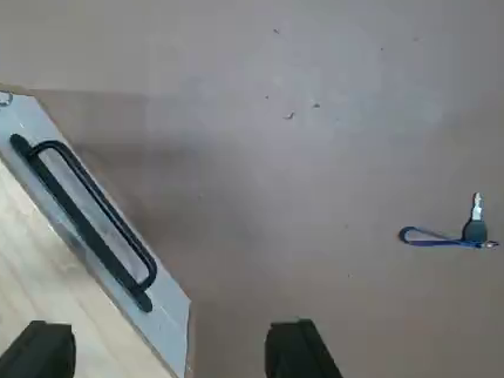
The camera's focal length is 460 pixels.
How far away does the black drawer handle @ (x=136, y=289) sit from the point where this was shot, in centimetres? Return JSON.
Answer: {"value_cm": 43.5}
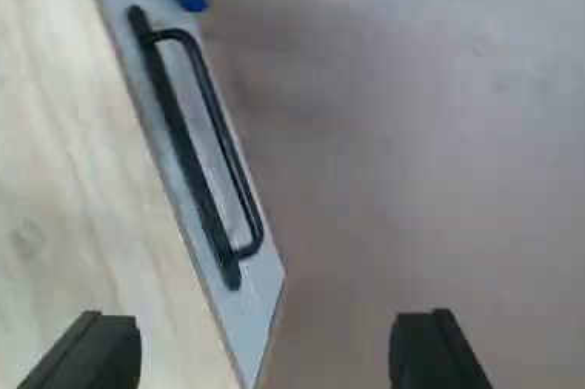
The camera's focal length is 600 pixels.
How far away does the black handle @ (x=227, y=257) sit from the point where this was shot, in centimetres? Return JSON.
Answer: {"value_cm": 41.9}
